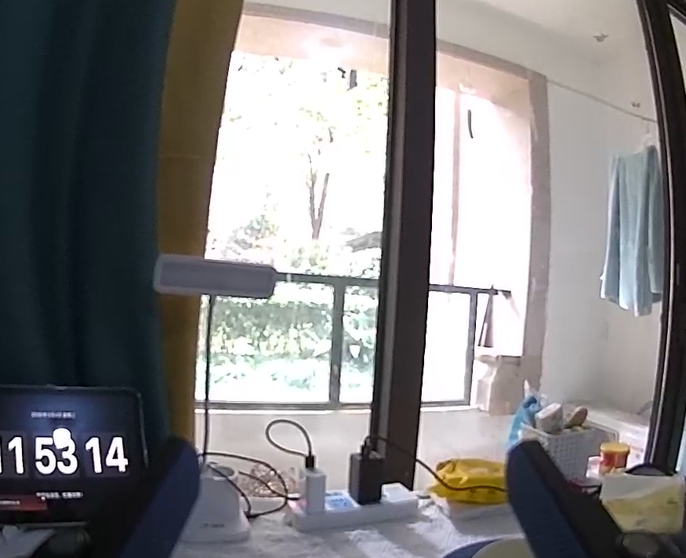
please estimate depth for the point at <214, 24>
58.8 cm.

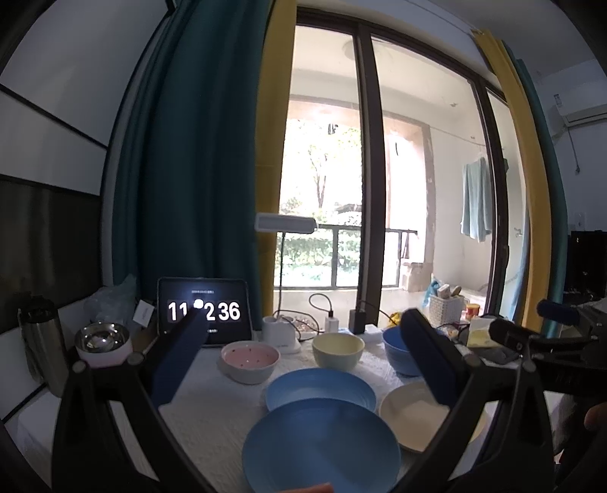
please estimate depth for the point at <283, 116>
58.4 cm.

